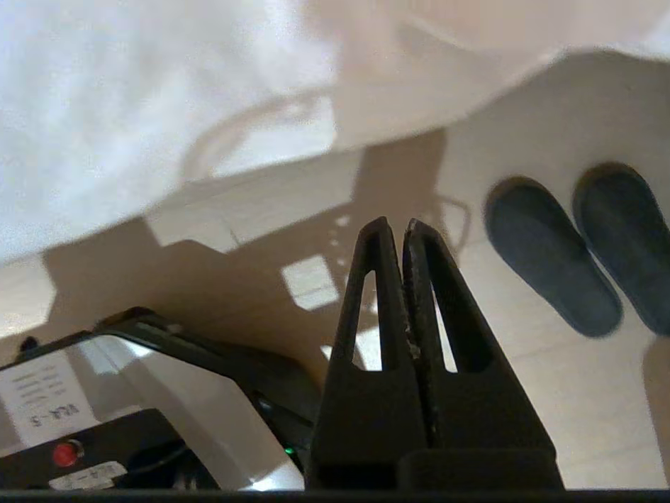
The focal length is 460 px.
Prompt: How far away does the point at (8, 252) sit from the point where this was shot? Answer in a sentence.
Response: As far as I can tell, the point at (8, 252) is 24.6 cm from the camera.

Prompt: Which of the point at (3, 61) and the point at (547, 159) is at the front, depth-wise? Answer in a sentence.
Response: Looking at the point at (3, 61) and the point at (547, 159), what sits nearer the lens is the point at (3, 61).

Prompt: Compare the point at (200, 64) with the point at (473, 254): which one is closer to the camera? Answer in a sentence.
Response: The point at (200, 64) and the point at (473, 254) differ in depth, and the closer of them is the point at (200, 64).

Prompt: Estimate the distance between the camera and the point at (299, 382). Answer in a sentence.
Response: As far as I can tell, the point at (299, 382) is 67.3 cm from the camera.

